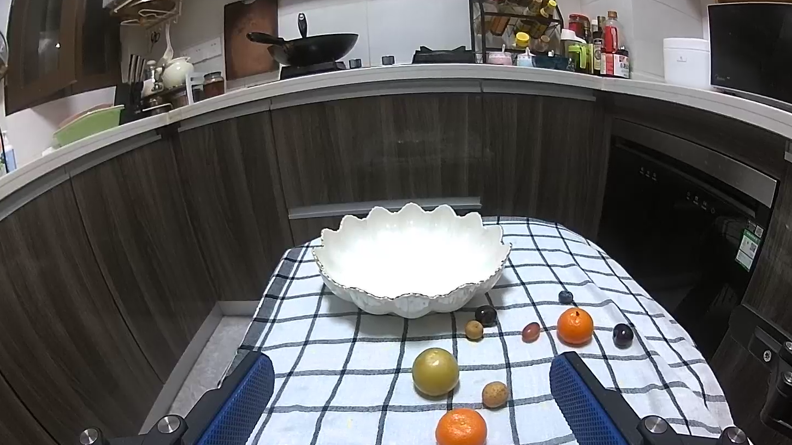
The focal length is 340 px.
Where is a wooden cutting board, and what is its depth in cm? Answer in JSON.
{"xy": [247, 58], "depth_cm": 116.7}
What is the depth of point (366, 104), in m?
0.833
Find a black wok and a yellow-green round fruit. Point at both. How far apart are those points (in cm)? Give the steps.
Black wok: at (320, 48), depth ≈ 91.8 cm
Yellow-green round fruit: at (435, 368), depth ≈ 31.0 cm
Offset across the image ≈ 85.8 cm
Depth offset = 91.8 - 31.0 = 60.8 cm
Total distance = √(offset across the image² + depth offset²) = √(85.8² + 60.8²) = 105.2 cm
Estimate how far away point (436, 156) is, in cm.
91.1
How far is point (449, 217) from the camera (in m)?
0.591
